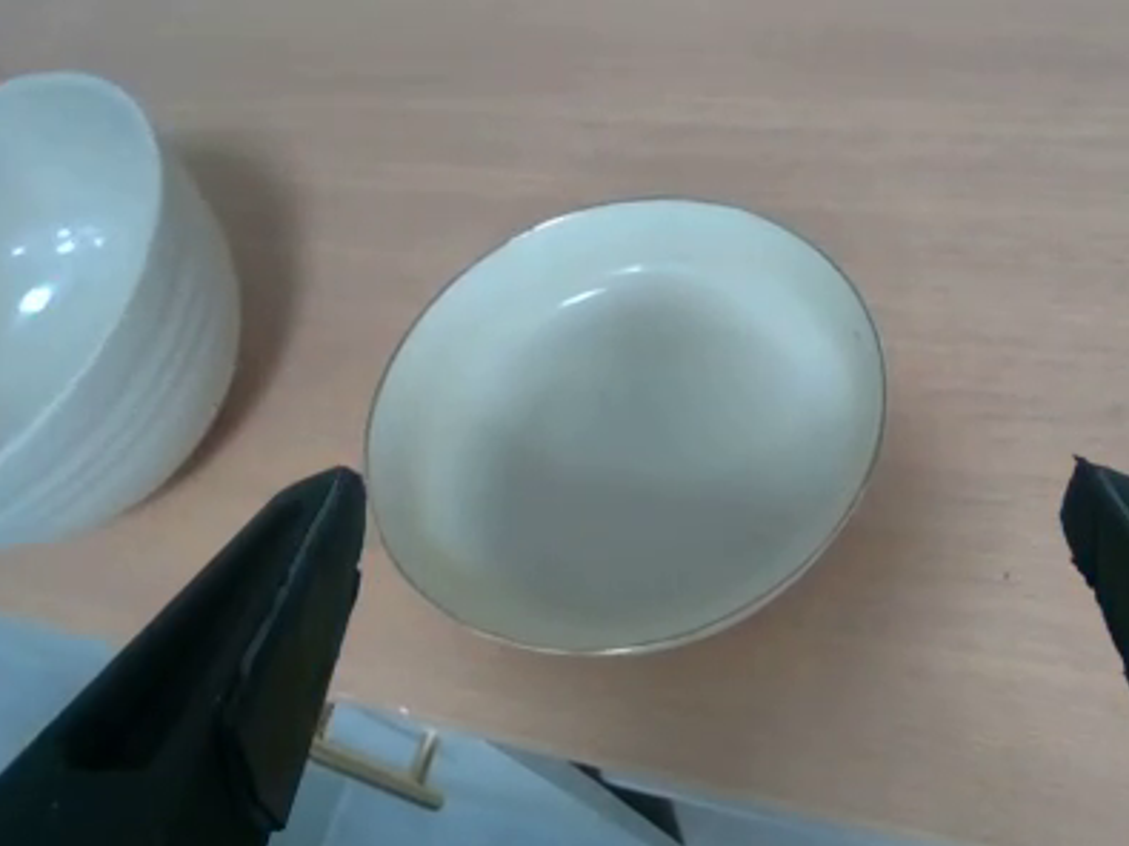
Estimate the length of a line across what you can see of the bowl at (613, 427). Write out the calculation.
True size ≈ 14.5 cm
Edges: (370, 427), (881, 427)
Size in pixels = 881 - 370 = 511 px
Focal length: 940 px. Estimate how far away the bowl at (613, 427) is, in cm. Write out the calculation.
Distance = focal length · true size / size in pixels = 940 · 14.5 / 511 = 26.7 cm
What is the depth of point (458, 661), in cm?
24.8
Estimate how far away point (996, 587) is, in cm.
23.0
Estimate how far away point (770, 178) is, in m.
0.32
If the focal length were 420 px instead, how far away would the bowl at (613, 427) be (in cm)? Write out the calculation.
Distance = focal length · true size / size in pixels = 420 · 14.5 / 511 = 11.9 cm
